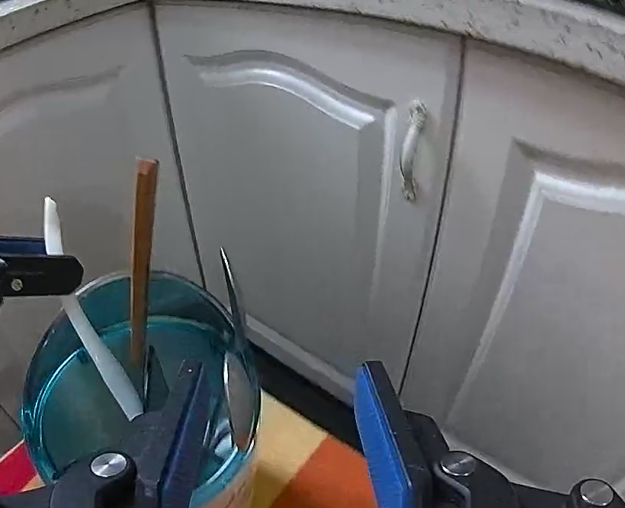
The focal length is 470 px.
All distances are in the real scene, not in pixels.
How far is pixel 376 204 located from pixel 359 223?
0.044 metres

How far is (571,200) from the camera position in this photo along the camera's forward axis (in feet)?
1.252

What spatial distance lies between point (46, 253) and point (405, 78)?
354mm

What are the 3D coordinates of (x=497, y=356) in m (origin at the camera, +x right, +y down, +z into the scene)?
(0.230, 0.125, 0.541)

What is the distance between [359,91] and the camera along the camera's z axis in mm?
467

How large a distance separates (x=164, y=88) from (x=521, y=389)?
66.7cm

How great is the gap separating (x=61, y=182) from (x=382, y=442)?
63.7 cm

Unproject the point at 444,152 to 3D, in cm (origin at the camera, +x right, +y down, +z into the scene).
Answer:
(13.1, -9.9, 44.5)

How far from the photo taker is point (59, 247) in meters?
0.197

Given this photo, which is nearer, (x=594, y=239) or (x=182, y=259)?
(x=594, y=239)

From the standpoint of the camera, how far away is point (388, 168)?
500 millimetres

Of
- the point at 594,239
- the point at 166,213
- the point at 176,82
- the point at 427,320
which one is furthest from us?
the point at 166,213

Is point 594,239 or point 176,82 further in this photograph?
point 176,82

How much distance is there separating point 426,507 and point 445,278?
1.573 feet

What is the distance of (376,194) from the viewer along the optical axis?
0.529 m

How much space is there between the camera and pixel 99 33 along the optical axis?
1.752ft

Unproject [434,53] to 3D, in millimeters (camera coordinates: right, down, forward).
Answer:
(113, -180, 389)

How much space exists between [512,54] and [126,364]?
1.210ft

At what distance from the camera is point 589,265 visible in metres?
0.400

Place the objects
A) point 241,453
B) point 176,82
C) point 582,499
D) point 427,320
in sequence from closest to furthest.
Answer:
point 582,499 → point 241,453 → point 427,320 → point 176,82

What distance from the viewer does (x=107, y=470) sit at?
72 millimetres

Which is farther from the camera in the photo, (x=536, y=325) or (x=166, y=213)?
(x=166, y=213)

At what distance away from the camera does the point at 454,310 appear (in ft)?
1.810
